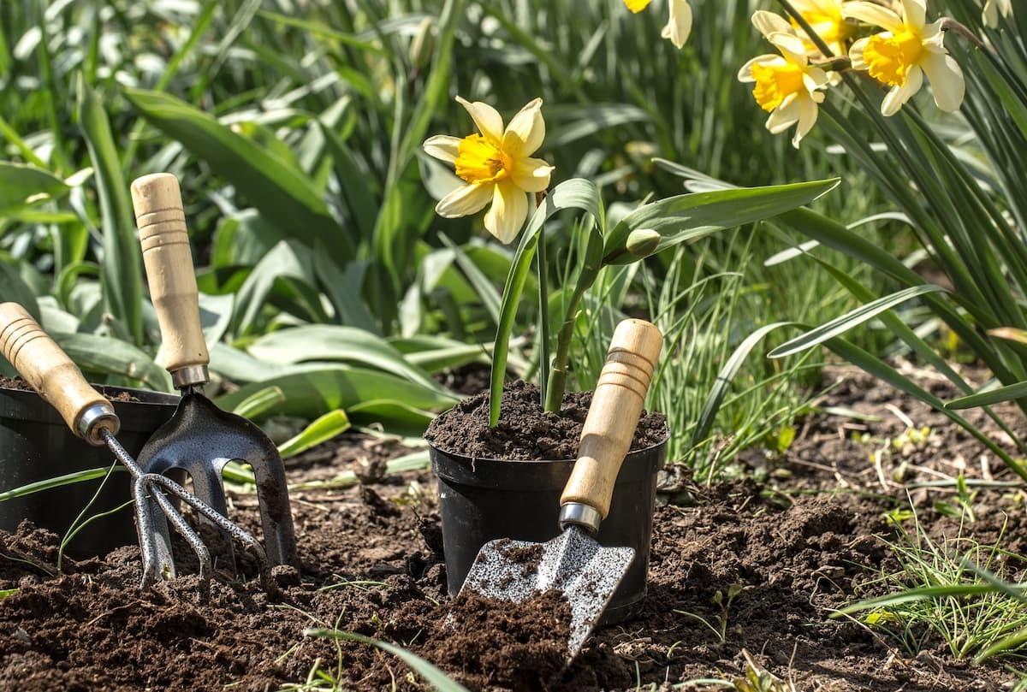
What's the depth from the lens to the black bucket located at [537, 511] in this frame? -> That's 39.7 inches.
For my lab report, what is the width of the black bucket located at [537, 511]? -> About 5.3 inches.
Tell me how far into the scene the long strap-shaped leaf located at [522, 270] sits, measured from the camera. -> Its depth is about 39.5 inches.
